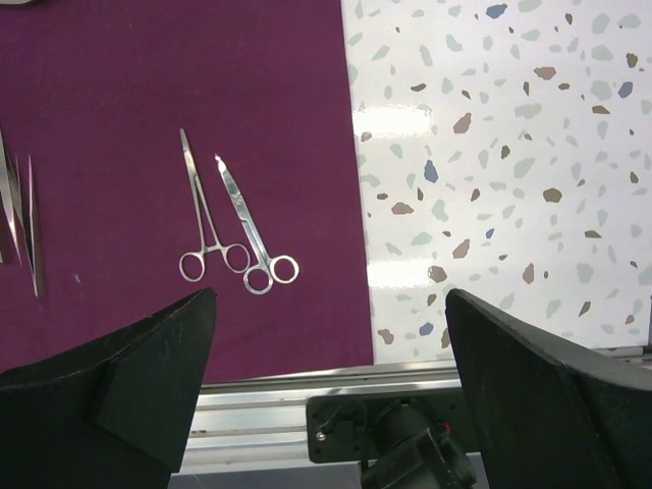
[request] whats closer to the camera the spot at pixel [558, 276] or the spot at pixel [104, 445]
[reply] spot at pixel [104, 445]
[request] What's the distance from my viewpoint to the spot at pixel [19, 233] in centimeters? Digits only.
[reply] 37.0
[request] what depth is the spot at pixel [242, 324] at
In centimeters, please. Digits only.
[reply] 39.4
[request] Quick check: how far is the spot at pixel [171, 29] from the spot at pixel [558, 276] in centimeters? Digits only.
[reply] 43.5
[request] please estimate depth for the spot at pixel [126, 371]
In centimeters, please. Digits only.
[reply] 8.5
[request] How far is it from the spot at pixel [242, 324] over to the spot at pixel [126, 371] in centimeters? Digits only.
[reply] 31.5
[request] how far away is the spot at pixel [171, 29] from the camera in this shot
In centimeters, please. Digits only.
[reply] 34.9
[request] Give the depth of the spot at pixel [439, 56] relative to the camera. In centimeters, please. Digits only.
[reply] 36.4
